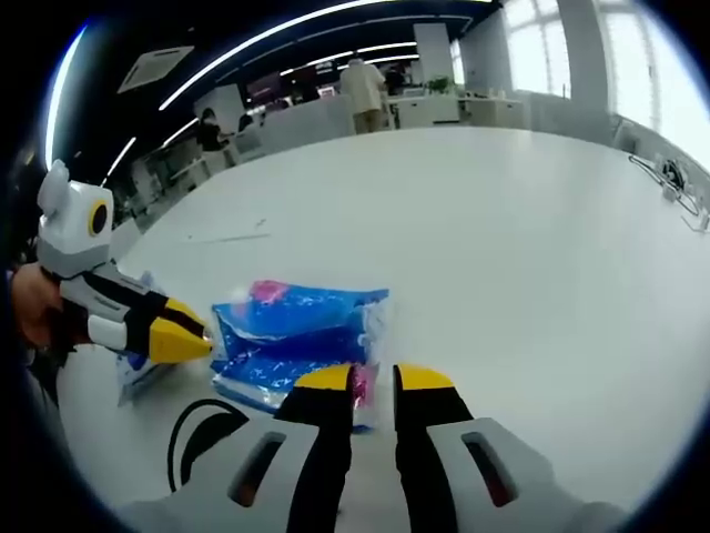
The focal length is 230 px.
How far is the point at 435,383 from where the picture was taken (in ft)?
0.27

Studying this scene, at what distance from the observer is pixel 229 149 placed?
2.79 meters

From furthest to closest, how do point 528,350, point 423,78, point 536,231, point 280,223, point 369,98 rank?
point 423,78 → point 369,98 → point 280,223 → point 536,231 → point 528,350

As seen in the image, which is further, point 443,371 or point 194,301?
point 194,301

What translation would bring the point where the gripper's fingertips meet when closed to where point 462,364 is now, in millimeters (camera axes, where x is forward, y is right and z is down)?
(1, 48, 10)

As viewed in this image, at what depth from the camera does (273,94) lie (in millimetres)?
2553

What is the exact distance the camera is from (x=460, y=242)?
21.6 centimetres

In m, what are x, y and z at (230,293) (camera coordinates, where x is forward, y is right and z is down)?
(0.222, -0.149, 0.037)

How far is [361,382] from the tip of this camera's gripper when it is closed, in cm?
2.2

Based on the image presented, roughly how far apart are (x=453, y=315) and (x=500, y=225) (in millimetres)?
131

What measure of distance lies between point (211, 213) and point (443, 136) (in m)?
0.63

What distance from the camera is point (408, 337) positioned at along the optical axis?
15.3 cm

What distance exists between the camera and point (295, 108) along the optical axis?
0.90 meters

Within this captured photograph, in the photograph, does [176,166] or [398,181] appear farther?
[176,166]

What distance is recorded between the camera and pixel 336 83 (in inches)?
97.95

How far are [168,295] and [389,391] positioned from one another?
0.32 metres

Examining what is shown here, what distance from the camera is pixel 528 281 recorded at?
0.534ft

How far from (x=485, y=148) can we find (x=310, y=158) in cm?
45.4

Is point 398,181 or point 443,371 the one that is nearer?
point 443,371

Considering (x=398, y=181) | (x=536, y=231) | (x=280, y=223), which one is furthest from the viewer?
(x=398, y=181)

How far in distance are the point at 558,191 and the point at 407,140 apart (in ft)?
1.34

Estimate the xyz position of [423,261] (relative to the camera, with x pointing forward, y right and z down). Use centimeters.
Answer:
(20.6, 5.0, 0.1)

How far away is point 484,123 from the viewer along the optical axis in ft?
8.68

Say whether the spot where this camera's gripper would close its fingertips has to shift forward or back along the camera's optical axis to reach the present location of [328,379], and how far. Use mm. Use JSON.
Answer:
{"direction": "back", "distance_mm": 42}

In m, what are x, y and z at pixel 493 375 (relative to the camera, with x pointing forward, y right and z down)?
(0.117, 0.077, 0.071)

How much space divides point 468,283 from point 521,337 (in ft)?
0.20

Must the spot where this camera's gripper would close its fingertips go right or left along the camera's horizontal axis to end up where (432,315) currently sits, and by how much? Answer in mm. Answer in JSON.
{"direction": "right", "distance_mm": 35}
